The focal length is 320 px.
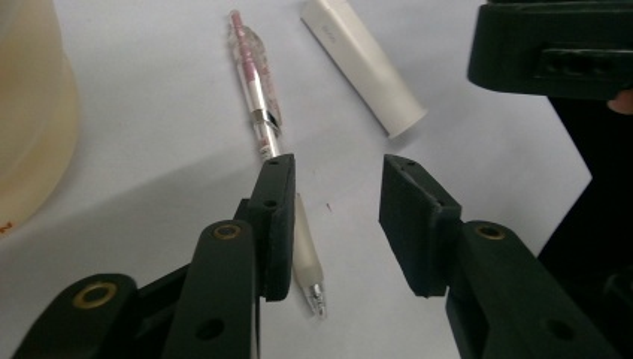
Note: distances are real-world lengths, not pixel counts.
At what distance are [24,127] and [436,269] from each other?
9.7cm

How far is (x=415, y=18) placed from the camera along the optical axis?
24.4 centimetres

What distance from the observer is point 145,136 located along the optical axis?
128 mm

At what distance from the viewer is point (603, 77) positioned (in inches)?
3.43

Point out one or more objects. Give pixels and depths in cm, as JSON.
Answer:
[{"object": "white tube", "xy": [362, 63], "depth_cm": 17.4}, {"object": "pen", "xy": [257, 112], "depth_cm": 14.8}]

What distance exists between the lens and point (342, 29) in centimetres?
17.1

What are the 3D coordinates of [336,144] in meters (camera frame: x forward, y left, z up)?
(0.175, -0.012, 0.019)

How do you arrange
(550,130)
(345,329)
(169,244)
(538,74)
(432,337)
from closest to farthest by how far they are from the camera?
(538,74) < (169,244) < (345,329) < (432,337) < (550,130)

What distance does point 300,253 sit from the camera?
146 millimetres

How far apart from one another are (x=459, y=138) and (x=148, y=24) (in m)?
0.203

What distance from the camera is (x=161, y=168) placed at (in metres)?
0.128

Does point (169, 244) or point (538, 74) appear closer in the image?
point (538, 74)

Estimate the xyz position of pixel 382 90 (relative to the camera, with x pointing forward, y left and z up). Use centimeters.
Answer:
(17.6, -3.7, 4.8)

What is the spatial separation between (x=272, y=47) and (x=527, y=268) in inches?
6.02

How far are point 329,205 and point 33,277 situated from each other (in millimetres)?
115

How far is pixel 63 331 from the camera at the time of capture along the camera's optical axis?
0.050 m

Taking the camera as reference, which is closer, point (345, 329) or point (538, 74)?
point (538, 74)

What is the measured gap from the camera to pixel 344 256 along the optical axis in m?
0.160
